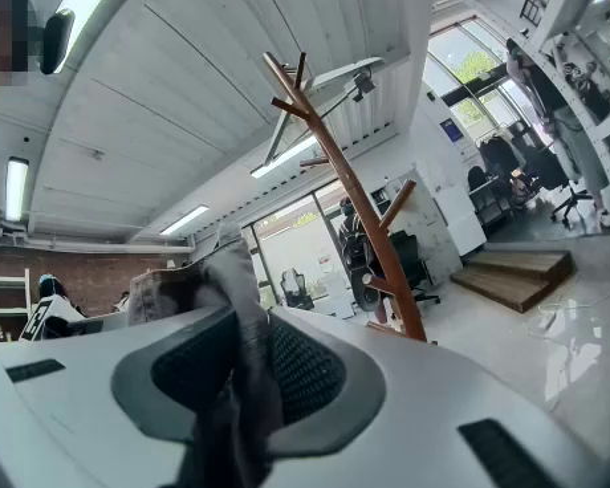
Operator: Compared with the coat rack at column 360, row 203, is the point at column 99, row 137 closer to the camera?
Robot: no
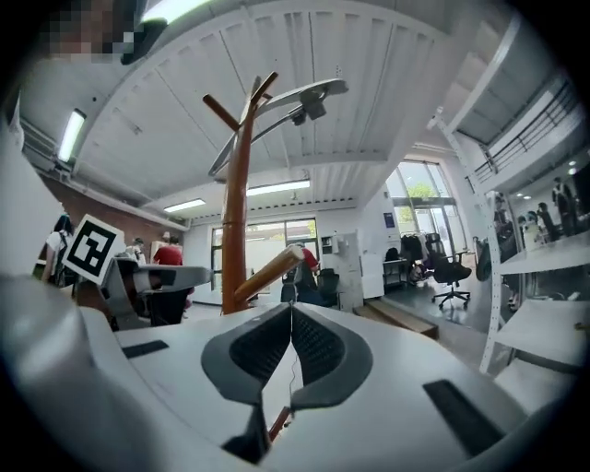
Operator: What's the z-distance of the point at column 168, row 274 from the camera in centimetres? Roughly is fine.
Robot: Around 14 centimetres.
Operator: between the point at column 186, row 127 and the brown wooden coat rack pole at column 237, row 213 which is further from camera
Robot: Looks like the point at column 186, row 127.
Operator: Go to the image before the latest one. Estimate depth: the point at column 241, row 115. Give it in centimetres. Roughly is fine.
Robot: Its depth is about 196 centimetres.
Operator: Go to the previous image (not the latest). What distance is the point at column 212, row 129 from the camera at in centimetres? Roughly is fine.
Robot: I'd say 197 centimetres.
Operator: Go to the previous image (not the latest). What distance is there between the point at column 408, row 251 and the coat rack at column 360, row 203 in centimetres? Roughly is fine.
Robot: They're about 302 centimetres apart.
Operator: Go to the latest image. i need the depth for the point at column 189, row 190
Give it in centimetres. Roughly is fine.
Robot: About 242 centimetres.
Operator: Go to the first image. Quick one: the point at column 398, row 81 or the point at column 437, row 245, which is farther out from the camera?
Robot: The point at column 437, row 245, it's more distant.
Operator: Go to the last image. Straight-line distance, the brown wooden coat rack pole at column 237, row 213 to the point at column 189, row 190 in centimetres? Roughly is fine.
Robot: I'd say 319 centimetres.
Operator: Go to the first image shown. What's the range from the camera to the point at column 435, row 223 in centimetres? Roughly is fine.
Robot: I'd estimate 323 centimetres.
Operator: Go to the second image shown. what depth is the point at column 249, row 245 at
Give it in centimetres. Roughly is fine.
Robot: It's about 406 centimetres away.
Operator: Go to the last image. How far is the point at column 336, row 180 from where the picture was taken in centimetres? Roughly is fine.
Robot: Depth: 294 centimetres.
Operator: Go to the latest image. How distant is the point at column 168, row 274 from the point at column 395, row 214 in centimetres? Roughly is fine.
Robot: Straight line: 468 centimetres.
